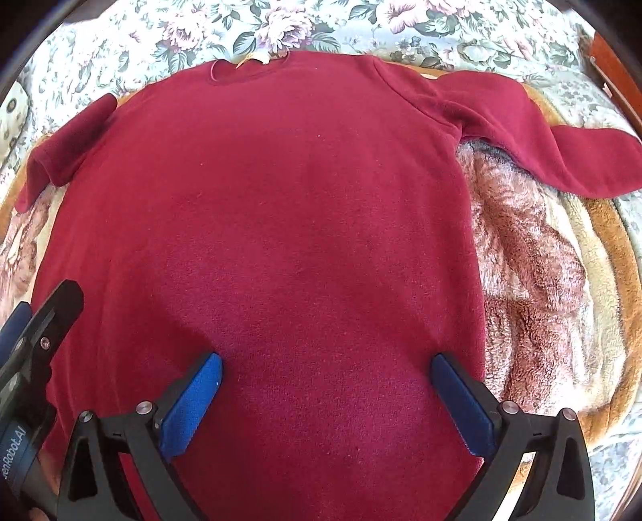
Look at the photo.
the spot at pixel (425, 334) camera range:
10.5 centimeters
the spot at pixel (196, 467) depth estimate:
8.4 centimeters
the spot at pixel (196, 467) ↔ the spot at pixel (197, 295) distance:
8.7 centimeters
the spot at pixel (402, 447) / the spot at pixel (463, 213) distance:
12.3 centimeters
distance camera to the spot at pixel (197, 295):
10.9 centimeters
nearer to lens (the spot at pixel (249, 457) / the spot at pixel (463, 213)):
the spot at pixel (249, 457)
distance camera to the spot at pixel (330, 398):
9.8 centimeters
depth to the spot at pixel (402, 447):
9.1 centimeters
